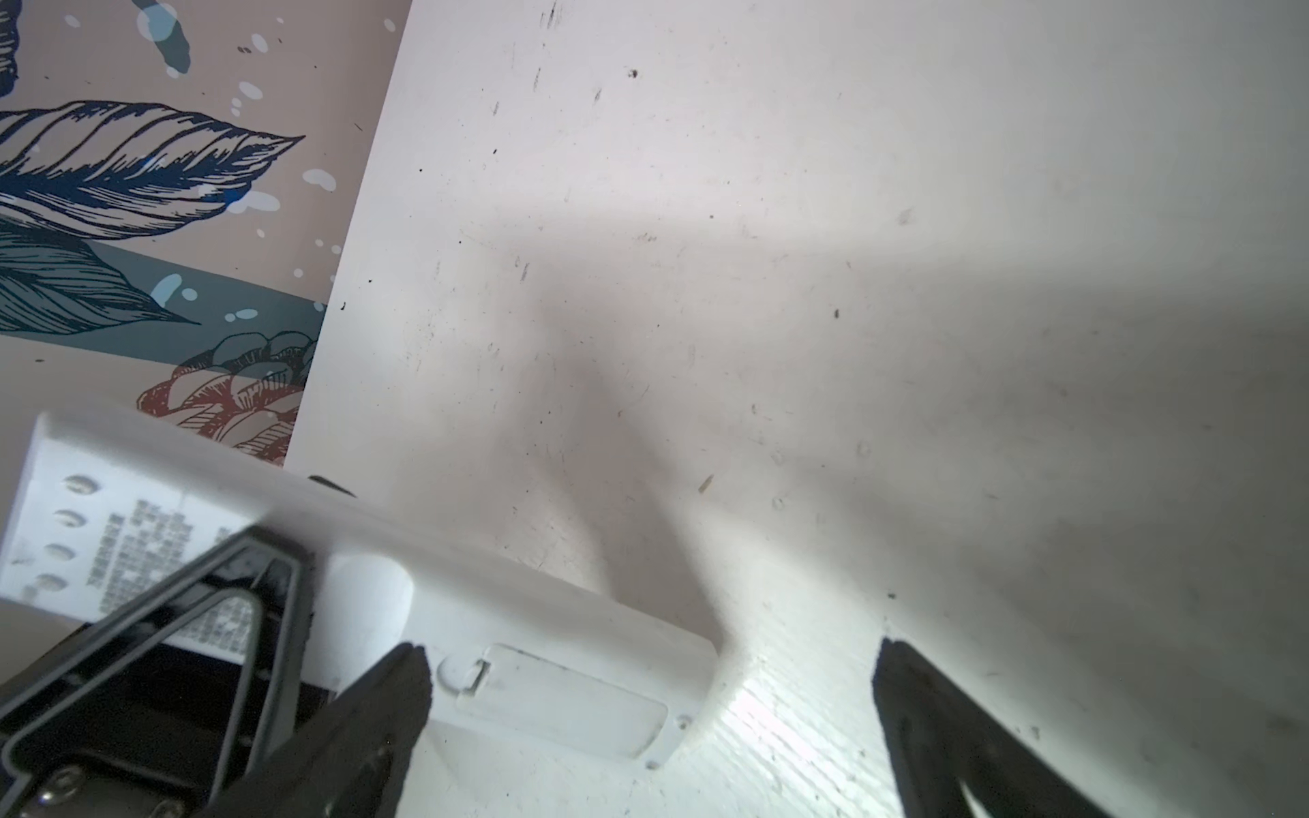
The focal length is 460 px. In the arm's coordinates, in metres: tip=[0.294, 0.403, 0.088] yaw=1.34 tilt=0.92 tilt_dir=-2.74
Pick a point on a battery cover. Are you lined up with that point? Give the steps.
Battery cover: pixel (560, 697)
Going straight down, the gripper lands at: (783, 608)
Gap right in the picture ≈ -0.044 m
Gap up in the picture ≈ -0.019 m
Picture right, in the arm's axes = (cos(yaw), sin(yaw)) = (cos(1.34), sin(1.34)) = (0.229, 0.973)
Picture up, in the arm's axes = (-sin(yaw), cos(yaw)) = (-0.973, 0.229)
Move = gap right · picture right + gap up · picture up = -0.044 · (0.229, 0.973) + (-0.019) · (-0.973, 0.229) = (0.008, -0.047) m
New position = tip + move = (0.294, 0.403) + (0.008, -0.047) = (0.302, 0.356) m
Length of the move = √(0.008² + (-0.047)²) = 0.048 m
Lined up (within 0.02 m)? 0.048 ≥ 0.02, so no
